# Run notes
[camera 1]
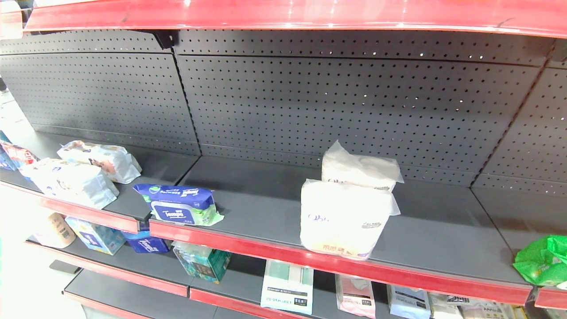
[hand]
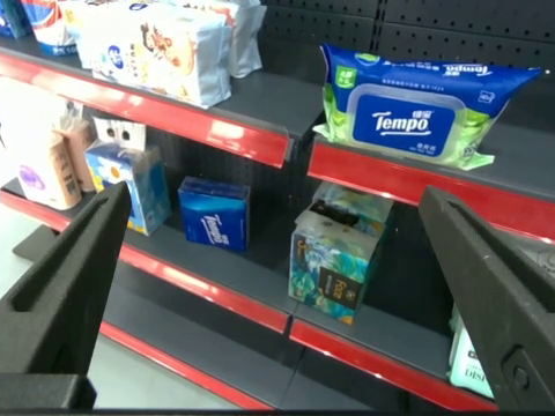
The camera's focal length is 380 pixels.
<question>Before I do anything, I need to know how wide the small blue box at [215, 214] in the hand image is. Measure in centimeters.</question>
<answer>15.8</answer>
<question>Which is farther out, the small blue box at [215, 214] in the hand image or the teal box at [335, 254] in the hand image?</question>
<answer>small blue box</answer>
